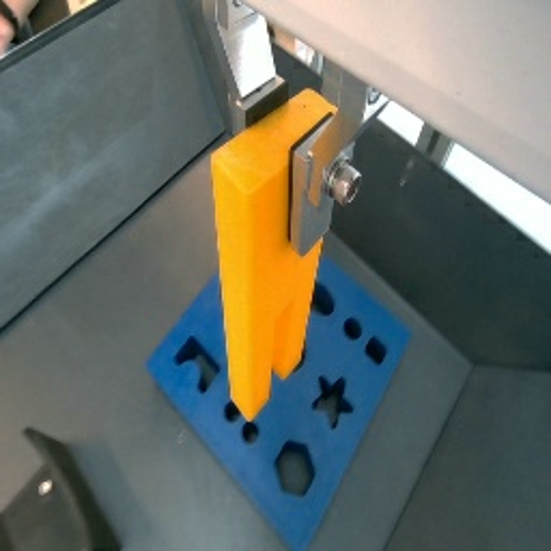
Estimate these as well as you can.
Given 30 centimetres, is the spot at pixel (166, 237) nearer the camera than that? Nope
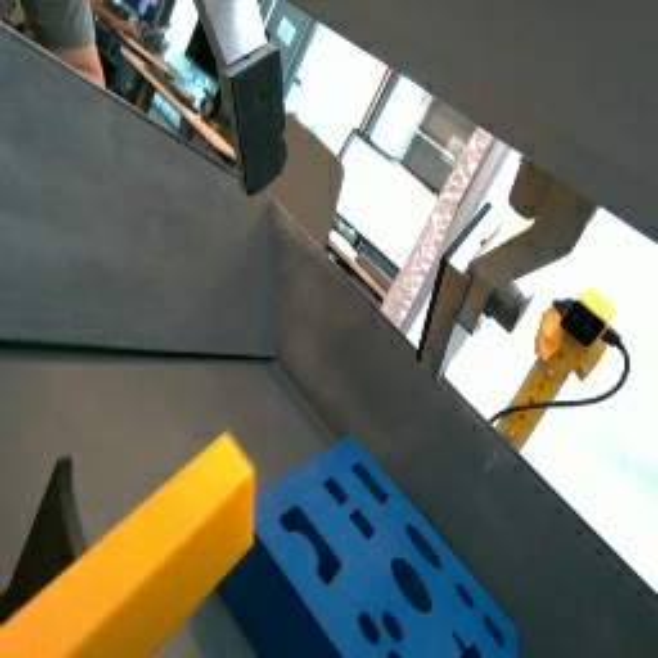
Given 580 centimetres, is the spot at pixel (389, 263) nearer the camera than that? Yep
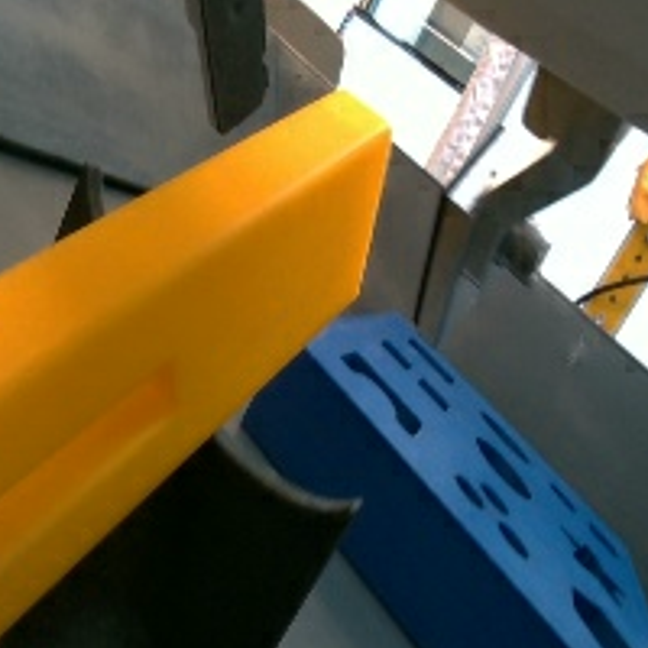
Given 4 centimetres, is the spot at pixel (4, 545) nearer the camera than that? Nope
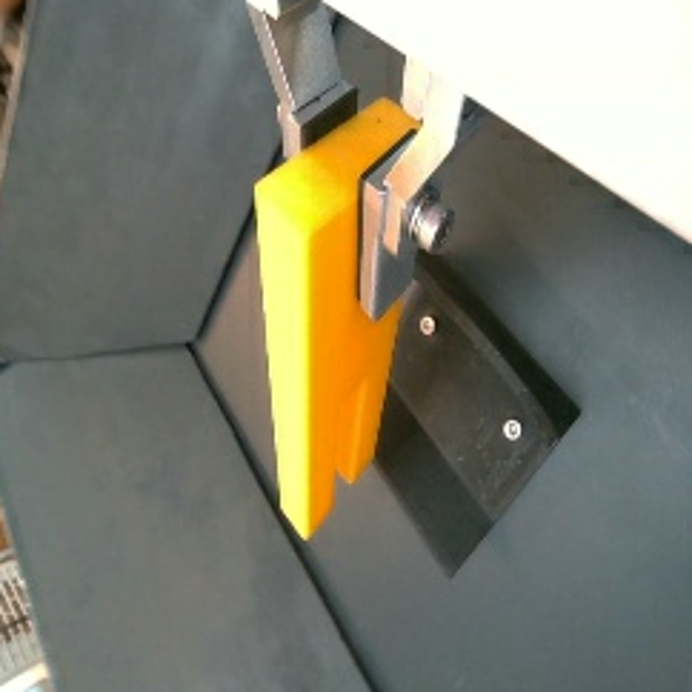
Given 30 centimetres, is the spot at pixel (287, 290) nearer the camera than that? Yep
